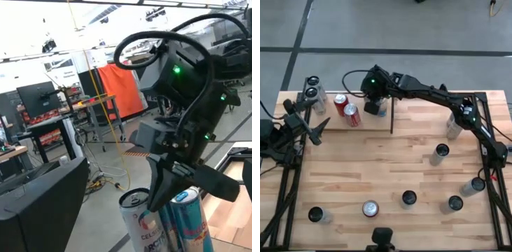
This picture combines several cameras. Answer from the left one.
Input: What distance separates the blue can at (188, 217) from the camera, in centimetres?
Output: 34.7cm
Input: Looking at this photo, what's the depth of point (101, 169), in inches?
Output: 135.8in
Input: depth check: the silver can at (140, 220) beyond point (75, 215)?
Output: yes
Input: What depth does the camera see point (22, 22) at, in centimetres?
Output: 458.5cm
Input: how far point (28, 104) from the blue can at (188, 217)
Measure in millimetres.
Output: 2923mm
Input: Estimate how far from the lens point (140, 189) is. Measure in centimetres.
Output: 38.2cm
